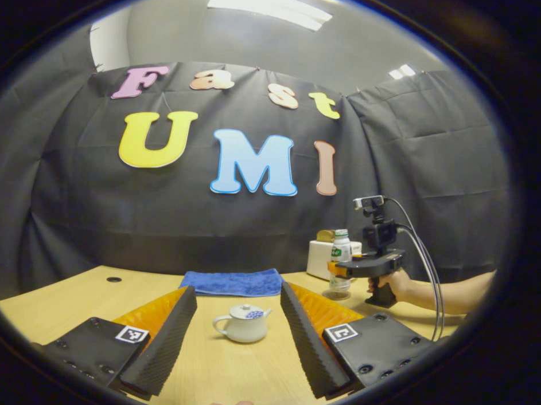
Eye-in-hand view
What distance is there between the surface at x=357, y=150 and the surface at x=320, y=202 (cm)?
Approximately 55.1 cm.

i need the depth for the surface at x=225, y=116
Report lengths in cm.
Estimated at 85.2 cm.

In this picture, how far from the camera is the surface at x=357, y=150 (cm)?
Depth: 112.0 cm.

